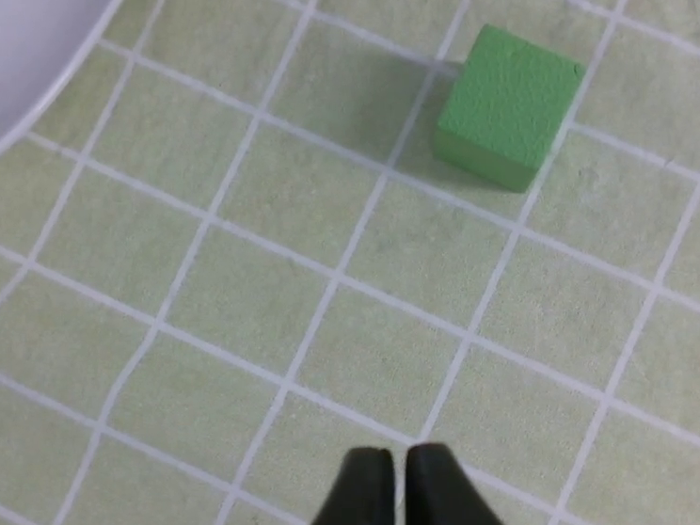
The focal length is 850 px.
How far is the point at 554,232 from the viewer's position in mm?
292

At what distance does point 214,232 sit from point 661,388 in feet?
0.527

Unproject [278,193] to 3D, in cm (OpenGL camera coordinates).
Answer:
(-2.5, 2.4, -30.0)

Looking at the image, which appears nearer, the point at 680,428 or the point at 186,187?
the point at 680,428

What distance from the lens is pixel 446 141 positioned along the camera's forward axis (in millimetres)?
275

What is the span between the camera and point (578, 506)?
0.912 ft

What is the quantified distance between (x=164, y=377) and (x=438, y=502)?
0.211 meters

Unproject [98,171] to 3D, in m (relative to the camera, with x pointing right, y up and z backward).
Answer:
(-0.089, 0.032, -0.305)

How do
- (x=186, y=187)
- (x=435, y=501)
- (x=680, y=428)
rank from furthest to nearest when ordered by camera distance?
(x=186, y=187), (x=680, y=428), (x=435, y=501)

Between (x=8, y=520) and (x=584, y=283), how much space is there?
8.31 inches

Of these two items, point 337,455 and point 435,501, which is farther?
point 337,455

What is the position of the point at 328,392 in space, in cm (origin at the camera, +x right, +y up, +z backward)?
(-0.7, -4.4, -28.9)

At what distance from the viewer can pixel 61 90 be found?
286mm

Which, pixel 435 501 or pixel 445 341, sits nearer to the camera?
pixel 435 501

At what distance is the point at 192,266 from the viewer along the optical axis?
298 mm

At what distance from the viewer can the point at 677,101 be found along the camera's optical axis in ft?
0.972

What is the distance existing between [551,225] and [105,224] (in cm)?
15.5

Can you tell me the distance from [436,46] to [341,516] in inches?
9.38

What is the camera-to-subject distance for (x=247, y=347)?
0.961 feet

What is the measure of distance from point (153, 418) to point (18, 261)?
7.4cm

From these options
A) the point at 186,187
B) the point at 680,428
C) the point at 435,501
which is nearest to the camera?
the point at 435,501

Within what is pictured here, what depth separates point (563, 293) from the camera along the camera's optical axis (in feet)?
0.947

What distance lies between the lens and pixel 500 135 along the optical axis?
26.2 cm
